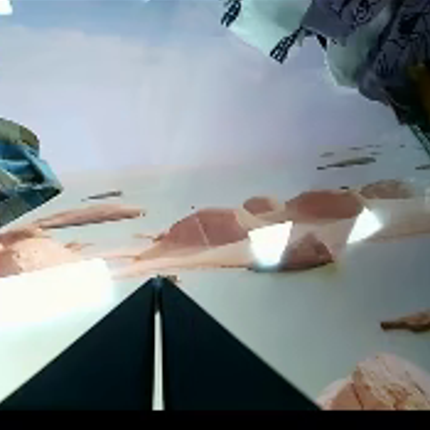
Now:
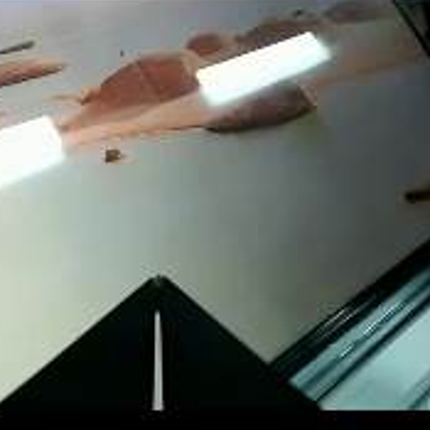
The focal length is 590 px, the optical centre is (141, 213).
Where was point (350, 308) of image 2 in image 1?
out of view
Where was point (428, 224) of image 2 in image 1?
out of view
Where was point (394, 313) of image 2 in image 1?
out of view
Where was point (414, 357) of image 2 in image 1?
out of view
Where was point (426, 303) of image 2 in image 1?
out of view
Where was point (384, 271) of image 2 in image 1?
out of view
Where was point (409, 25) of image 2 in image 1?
out of view
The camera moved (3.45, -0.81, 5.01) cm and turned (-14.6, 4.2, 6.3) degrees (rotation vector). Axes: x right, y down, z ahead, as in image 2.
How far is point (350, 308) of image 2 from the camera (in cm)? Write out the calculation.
Same point in image 1: out of view, so can't triangulate
Estimated depth ≈ 75.9 cm
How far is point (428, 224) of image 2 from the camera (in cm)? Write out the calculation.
Same point in image 1: out of view, so can't triangulate
Estimated depth ≈ 88.3 cm
